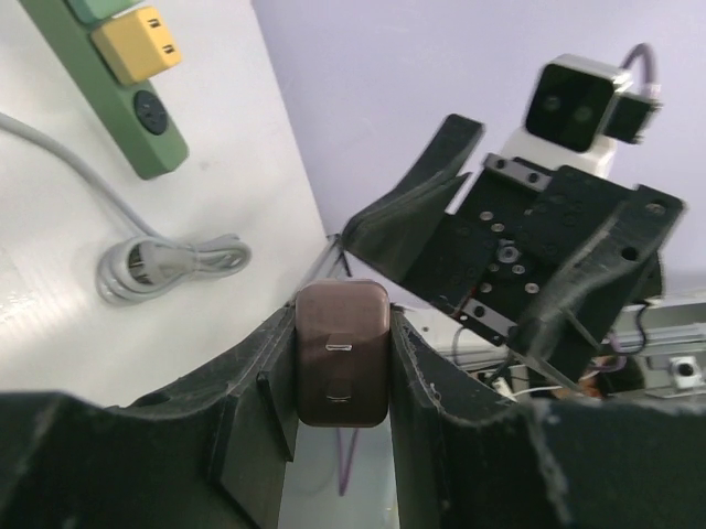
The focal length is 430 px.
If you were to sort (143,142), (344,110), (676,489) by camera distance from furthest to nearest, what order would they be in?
(344,110), (143,142), (676,489)

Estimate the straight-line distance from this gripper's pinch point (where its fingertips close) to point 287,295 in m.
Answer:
0.457

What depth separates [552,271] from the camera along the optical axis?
0.218m

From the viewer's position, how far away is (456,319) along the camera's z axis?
231mm

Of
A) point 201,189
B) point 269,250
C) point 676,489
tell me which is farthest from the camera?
point 269,250

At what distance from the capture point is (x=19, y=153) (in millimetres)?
273

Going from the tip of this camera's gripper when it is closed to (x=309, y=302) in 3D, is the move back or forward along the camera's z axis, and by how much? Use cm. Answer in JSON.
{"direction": "back", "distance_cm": 2.1}

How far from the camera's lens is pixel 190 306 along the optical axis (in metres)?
0.403

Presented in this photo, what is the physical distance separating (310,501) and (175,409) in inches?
22.50

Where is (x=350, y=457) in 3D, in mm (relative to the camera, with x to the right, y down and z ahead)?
(-12, 306, 693)

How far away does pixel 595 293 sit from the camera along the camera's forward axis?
7.62 inches

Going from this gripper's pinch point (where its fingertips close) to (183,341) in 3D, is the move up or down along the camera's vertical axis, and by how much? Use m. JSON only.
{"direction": "down", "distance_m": 0.049}

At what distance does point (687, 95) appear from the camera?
25.73 inches

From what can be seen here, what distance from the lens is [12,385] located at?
0.247 metres

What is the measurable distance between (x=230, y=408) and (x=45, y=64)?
347 millimetres

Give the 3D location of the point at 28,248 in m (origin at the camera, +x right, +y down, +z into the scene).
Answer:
(-0.208, -0.013, 0.269)

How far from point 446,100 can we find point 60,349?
618 millimetres

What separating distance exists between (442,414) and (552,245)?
0.180m

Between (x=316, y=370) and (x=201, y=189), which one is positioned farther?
(x=201, y=189)

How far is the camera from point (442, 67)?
66.6 cm

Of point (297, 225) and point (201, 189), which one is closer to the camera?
point (201, 189)

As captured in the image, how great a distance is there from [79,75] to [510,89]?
580 mm

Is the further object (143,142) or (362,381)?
(143,142)

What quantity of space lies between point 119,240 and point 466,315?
10.71 inches

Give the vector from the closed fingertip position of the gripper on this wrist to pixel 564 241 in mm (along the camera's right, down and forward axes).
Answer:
(108, -29, 65)

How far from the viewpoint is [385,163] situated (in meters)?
0.746

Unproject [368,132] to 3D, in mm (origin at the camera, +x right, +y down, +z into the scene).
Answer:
(19, -229, 728)
